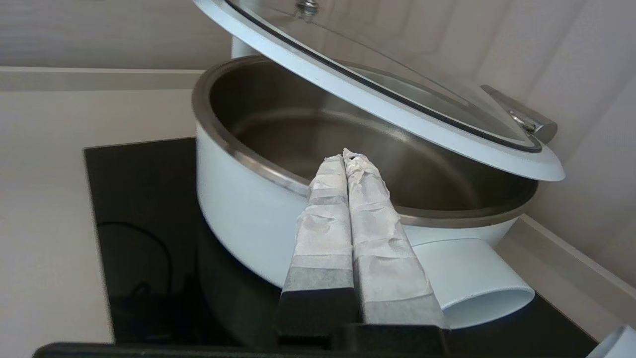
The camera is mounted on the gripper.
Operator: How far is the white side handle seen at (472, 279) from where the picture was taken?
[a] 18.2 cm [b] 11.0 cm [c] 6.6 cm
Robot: a
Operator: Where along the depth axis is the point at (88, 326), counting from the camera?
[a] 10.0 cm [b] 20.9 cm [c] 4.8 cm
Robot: b
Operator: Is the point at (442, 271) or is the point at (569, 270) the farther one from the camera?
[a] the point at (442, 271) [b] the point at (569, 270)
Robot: b
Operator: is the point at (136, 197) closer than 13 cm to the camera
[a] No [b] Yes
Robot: a
